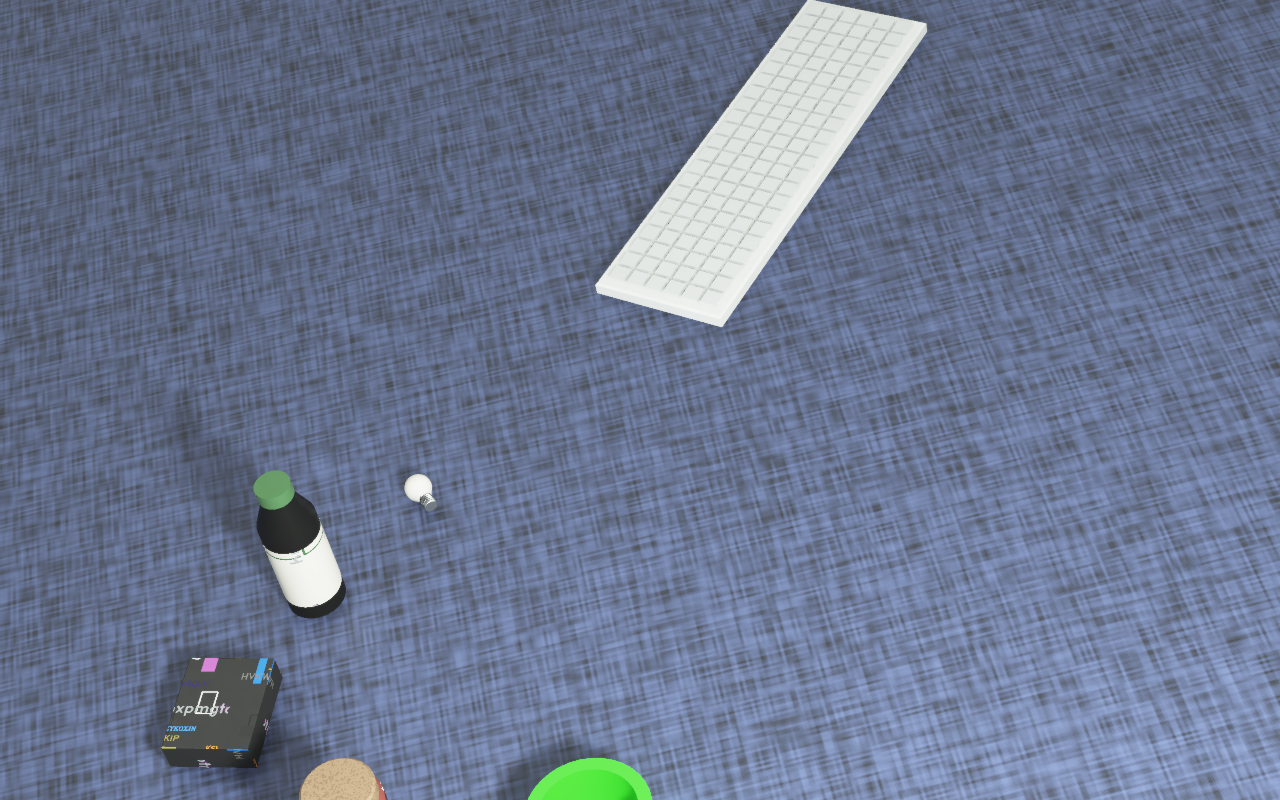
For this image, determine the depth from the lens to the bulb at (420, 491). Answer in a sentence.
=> Relative to the camera, the bulb at (420, 491) sits at a depth of 2.13 m.
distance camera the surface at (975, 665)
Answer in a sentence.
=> The photo places the surface at (975, 665) at a depth of 1.93 m.
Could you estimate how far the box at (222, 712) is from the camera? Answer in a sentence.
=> In camera coordinates, the box at (222, 712) has a depth of 1.99 m.
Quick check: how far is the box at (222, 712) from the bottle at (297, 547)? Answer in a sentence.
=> The distance separating the box at (222, 712) and the bottle at (297, 547) is roughly 0.14 m.
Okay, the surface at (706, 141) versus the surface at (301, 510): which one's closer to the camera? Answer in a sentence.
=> Of the surface at (301, 510) and the surface at (706, 141), the one nearer the lens is the surface at (301, 510).
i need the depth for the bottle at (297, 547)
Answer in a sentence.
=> In this image, the depth of the bottle at (297, 547) is roughly 2.01 m.
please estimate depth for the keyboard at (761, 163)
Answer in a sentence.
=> The depth of the keyboard at (761, 163) is 2.35 m.
